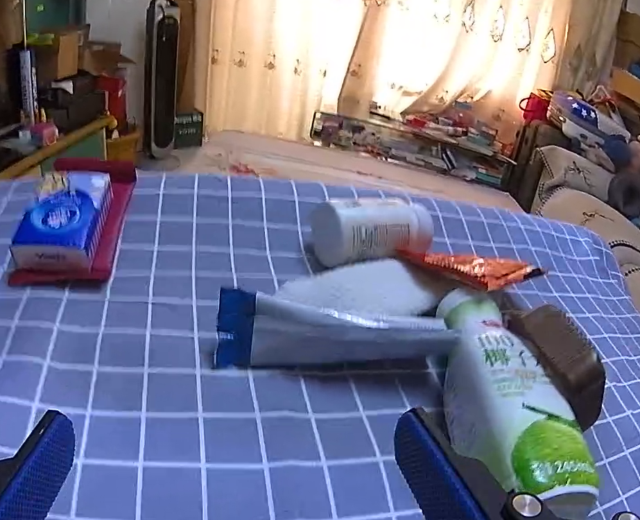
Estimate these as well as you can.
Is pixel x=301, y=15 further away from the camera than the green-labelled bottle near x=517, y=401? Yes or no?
Yes
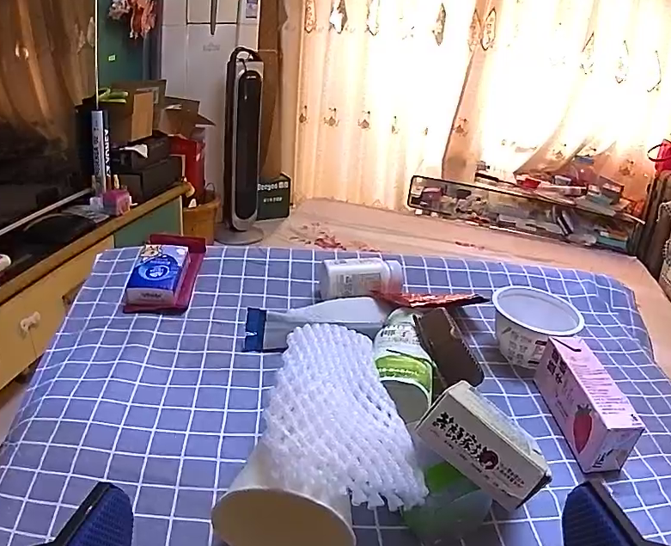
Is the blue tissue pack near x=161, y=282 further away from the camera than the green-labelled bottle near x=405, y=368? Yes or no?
Yes
